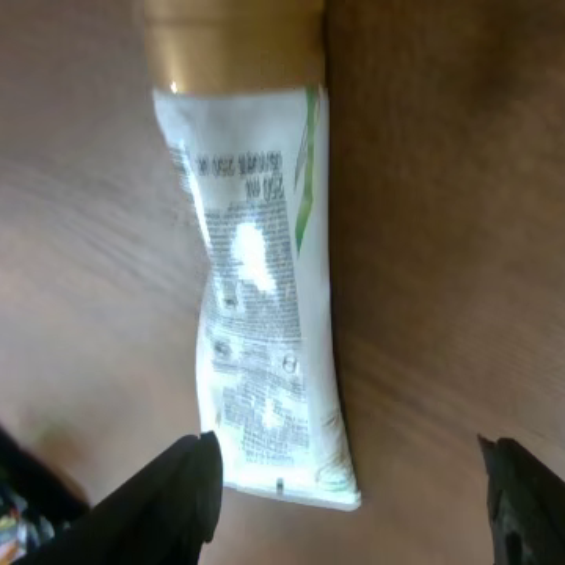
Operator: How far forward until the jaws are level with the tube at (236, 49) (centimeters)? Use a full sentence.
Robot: Along the tool axis, the tube at (236, 49) sits beyond the tool tip by 6.1 cm.
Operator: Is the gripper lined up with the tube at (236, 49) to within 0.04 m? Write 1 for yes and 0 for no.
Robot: 0
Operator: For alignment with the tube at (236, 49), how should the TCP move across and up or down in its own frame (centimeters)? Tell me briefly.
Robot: Shift 2.5 cm left and 7.1 cm up.
